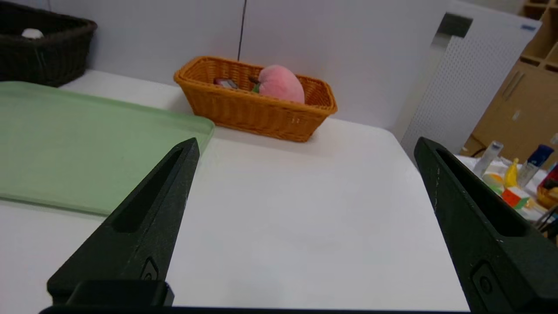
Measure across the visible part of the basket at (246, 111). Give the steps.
Physical span ≈ 25.8 cm
Edges: (176, 82), (328, 115)
Span in pixels = √((328 − 176)² + (115 − 82)²) = 156 px
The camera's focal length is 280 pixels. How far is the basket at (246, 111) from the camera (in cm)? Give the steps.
Depth = focal length × physical span ÷ span in pixels = 280 × 25.8 ÷ 156 = 46.3 cm
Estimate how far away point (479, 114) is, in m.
1.418
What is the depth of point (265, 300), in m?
0.259
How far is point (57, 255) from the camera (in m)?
0.255
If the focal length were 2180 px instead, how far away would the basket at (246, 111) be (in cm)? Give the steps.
Depth = focal length × physical span ÷ span in pixels = 2180 × 25.8 ÷ 156 = 360.5 cm
